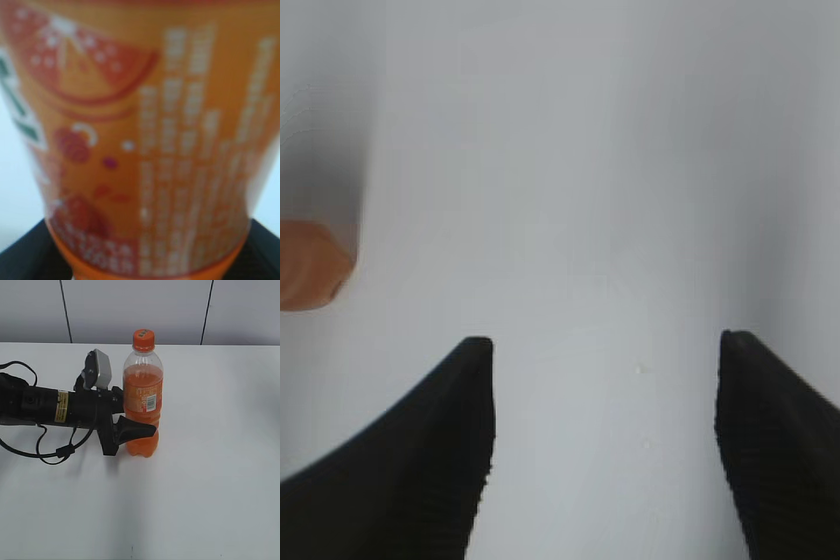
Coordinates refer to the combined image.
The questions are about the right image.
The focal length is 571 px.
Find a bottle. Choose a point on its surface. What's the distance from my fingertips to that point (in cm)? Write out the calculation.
Where the fingertips would meet: at (607, 378), depth ≈ 12.1 cm
Bottle: at (289, 266), depth ≈ 35.2 cm
Ahead = object depth − fingertip depth = 35.2 − 12.1 = 23.1 cm
Right of the fingertips ≈ -19.6 cm
Down from the fingertips ≈ -2.0 cm
Distance = √(ahead² + right² + down²) = √(23.1² + (-19.6)² + (-2.0)²) = 30.4 cm
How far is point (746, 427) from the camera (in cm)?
10.0
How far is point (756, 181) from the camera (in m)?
0.386
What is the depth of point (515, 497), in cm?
39.5
